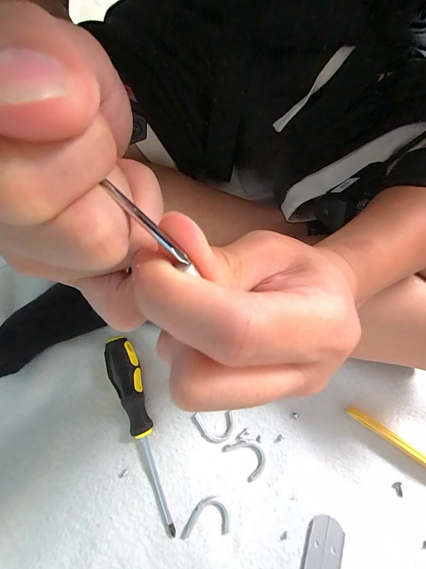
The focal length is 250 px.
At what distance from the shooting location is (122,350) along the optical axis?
0.282 metres

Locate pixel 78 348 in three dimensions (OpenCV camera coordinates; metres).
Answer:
(-0.162, 0.076, 0.305)

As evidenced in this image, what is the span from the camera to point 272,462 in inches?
10.97

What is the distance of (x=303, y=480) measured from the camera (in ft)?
0.896

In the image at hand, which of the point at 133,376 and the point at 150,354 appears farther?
the point at 150,354

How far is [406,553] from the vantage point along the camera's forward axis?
0.259 metres

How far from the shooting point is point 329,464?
0.277 metres

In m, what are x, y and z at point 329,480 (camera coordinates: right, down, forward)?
(0.126, 0.211, 0.274)

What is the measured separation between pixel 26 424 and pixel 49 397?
3.3 centimetres

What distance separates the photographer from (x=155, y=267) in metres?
0.066

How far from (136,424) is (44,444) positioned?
0.318 feet

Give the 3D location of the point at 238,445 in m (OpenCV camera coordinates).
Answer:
(0.028, 0.180, 0.284)

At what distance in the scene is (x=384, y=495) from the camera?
27.4 cm

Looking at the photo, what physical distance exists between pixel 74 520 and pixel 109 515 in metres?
0.035

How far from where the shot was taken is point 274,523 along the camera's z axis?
264mm

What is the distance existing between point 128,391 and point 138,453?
0.223 ft

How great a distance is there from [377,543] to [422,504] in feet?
0.210

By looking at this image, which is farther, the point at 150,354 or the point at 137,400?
the point at 150,354

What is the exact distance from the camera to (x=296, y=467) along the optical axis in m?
0.276

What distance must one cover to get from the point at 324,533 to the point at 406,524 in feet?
0.291
